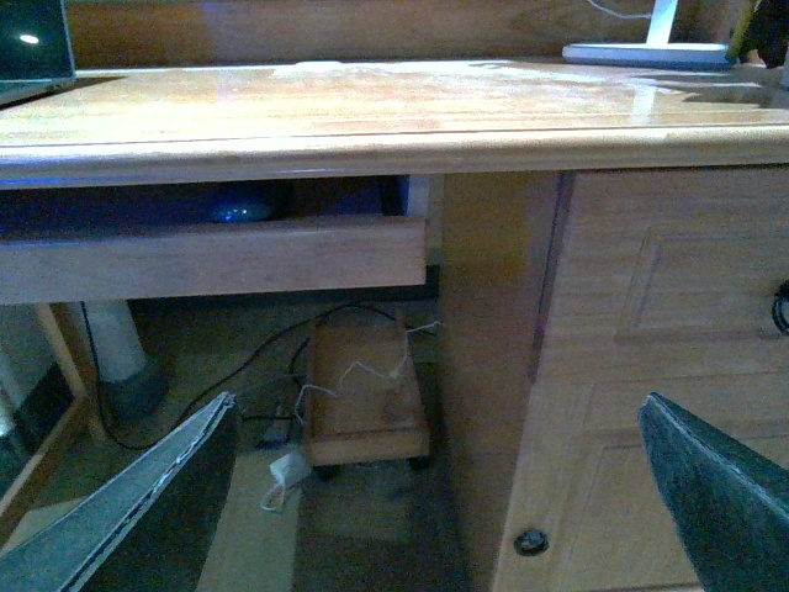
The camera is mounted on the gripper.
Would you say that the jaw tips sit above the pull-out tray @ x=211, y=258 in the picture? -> no
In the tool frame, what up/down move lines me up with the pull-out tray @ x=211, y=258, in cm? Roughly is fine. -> down: 7
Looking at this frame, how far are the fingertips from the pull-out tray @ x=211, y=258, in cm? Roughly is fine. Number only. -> 28
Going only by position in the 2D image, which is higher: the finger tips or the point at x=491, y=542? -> the finger tips
